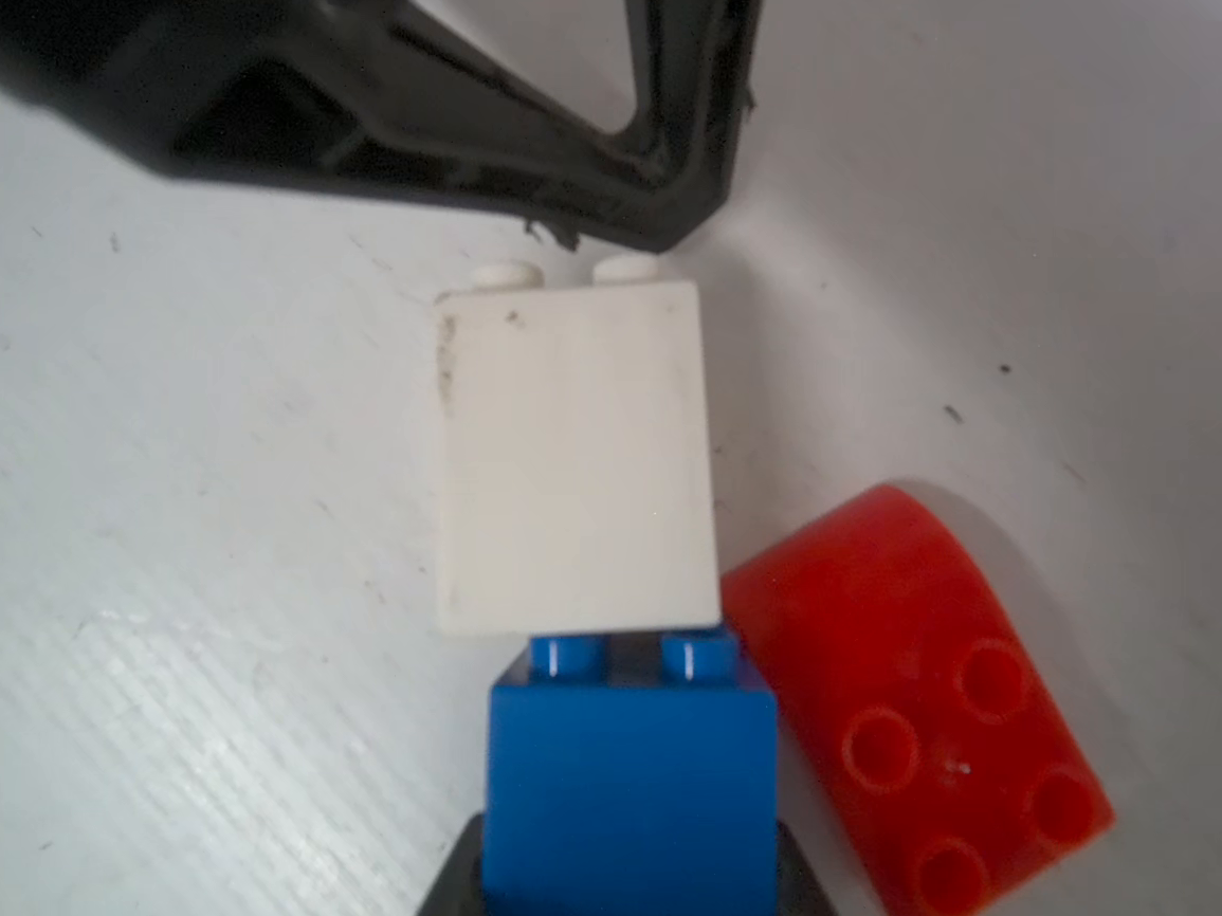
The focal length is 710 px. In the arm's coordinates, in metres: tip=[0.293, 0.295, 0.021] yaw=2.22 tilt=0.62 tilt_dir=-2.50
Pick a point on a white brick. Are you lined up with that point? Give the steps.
White brick: at (573, 455)
Where the gripper would land if lowered straight down: (621, 855)
Gap right in the image: about -0.007 m
Gap up in the image: about 0.049 m
Image right, in the arm's axes = (cos(yaw), sin(yaw)) = (cos(2.22), sin(2.22)) = (-0.605, 0.797)
Image up, in the arm's axes = (-sin(yaw), cos(yaw)) = (-0.797, -0.605)
Move = gap right * image right + gap up * image up = -0.007 * (-0.605, 0.797) + 0.049 * (-0.797, -0.605) = (-0.035, -0.035) m
Goal = tip + move = (0.293, 0.295) + (-0.035, -0.035) = (0.258, 0.260) m
Distance to move = sqrt((-0.035)^2 + (-0.035)^2) = 0.049 m
Lined up (within 0.02 m)? 0.049 >= 0.02, so no
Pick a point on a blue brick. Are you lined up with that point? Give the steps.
Blue brick: at (632, 783)
Where the gripper would land if lowered straight down: (621, 855)
Gap right in the image: about 0.001 m
Gap up in the image: about 0.013 m
Image right, in the arm's axes = (cos(yaw), sin(yaw)) = (cos(2.22), sin(2.22)) = (-0.605, 0.797)
Image up, in the arm's axes = (-sin(yaw), cos(yaw)) = (-0.797, -0.605)
Move = gap right * image right + gap up * image up = 0.001 * (-0.605, 0.797) + 0.013 * (-0.797, -0.605) = (-0.011, -0.007) m
Goal = tip + move = (0.293, 0.295) + (-0.011, -0.007) = (0.282, 0.288) m
Distance to move = sqrt((-0.011)^2 + (-0.007)^2) = 0.013 m
Lined up (within 0.02 m)? 0.013 < 0.02, so yes
